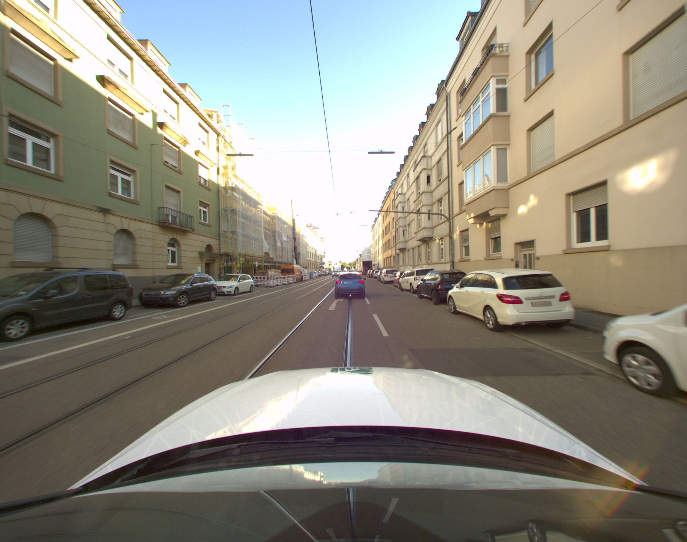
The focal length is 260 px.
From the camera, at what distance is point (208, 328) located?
7171 mm

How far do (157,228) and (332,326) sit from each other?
15.5m

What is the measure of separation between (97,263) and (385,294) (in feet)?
50.6

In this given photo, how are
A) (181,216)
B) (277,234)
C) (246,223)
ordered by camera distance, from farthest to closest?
(277,234), (246,223), (181,216)

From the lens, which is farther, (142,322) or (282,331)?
(142,322)

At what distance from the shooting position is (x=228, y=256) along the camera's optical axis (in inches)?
1070

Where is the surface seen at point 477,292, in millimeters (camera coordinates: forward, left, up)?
(7309, -3669, -647)

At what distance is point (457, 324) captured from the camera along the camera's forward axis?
7.35 meters

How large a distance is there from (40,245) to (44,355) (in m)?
8.82

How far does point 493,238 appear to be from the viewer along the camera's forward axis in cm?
1441

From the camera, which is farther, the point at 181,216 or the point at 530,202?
the point at 181,216

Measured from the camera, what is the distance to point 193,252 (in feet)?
65.8

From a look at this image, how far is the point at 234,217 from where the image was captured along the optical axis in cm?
2735

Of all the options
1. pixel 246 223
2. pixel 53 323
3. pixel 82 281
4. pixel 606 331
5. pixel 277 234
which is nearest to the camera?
pixel 606 331

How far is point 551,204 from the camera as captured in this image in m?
9.76

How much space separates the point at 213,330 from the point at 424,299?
10.3m

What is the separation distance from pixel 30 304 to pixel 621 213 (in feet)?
53.4

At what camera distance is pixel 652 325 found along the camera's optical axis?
3161 millimetres

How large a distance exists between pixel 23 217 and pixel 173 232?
7945 millimetres

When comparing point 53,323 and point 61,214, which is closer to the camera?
point 53,323

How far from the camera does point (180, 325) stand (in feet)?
25.0

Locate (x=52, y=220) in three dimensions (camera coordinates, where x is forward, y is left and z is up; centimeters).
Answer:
(1072, 1232, 200)

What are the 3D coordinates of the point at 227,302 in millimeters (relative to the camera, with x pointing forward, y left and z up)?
(14118, 6635, -1777)
